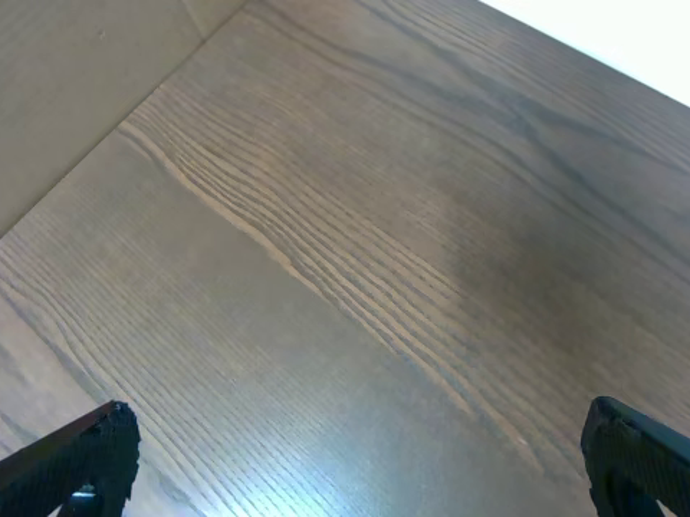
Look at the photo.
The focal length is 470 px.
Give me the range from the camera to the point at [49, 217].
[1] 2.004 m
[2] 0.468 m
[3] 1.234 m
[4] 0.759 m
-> 2
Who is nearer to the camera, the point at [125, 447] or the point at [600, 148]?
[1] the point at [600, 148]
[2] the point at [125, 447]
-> 2
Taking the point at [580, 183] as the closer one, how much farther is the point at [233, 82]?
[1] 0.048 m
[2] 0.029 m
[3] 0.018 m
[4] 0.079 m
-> 4
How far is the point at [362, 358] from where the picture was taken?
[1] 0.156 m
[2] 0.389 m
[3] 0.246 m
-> 2
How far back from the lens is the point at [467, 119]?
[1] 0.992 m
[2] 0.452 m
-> 2
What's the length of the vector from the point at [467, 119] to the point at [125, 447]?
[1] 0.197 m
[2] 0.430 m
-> 2
